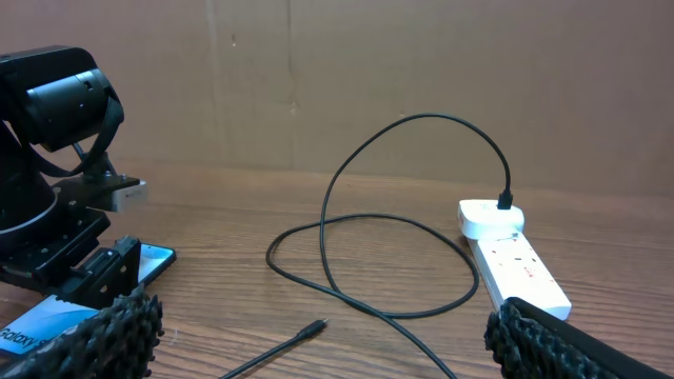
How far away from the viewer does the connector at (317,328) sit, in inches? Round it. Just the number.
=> 12
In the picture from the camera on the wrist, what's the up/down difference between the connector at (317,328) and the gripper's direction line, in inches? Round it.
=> down by 7
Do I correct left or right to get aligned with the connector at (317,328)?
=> left
